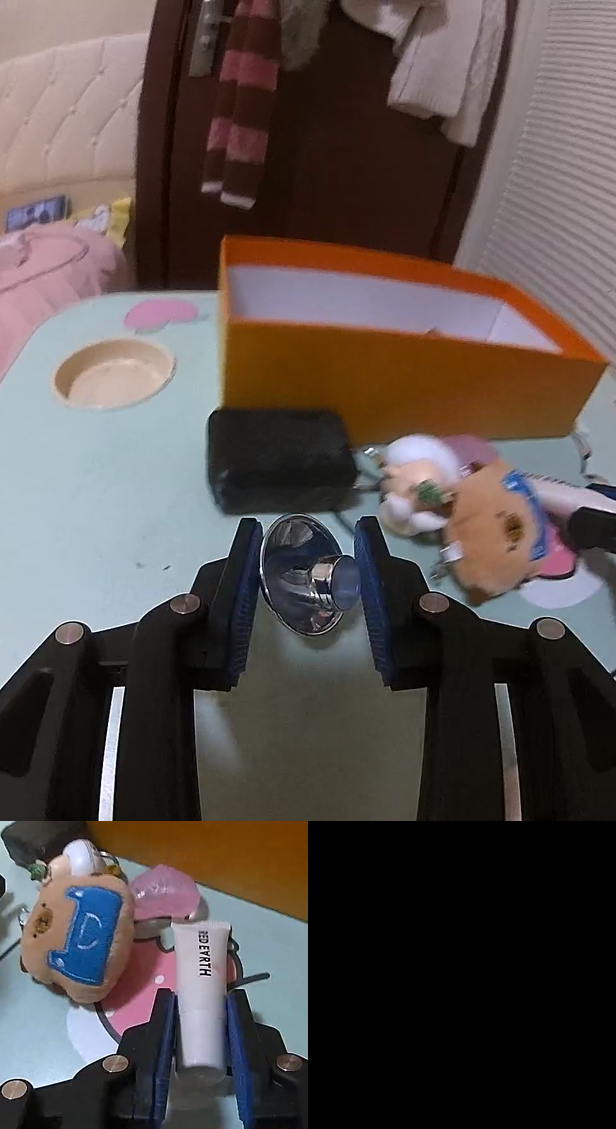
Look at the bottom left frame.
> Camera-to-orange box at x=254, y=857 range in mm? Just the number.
139
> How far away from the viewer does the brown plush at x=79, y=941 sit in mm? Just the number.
128
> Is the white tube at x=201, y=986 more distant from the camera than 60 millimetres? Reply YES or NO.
YES
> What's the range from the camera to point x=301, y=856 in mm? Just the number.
123
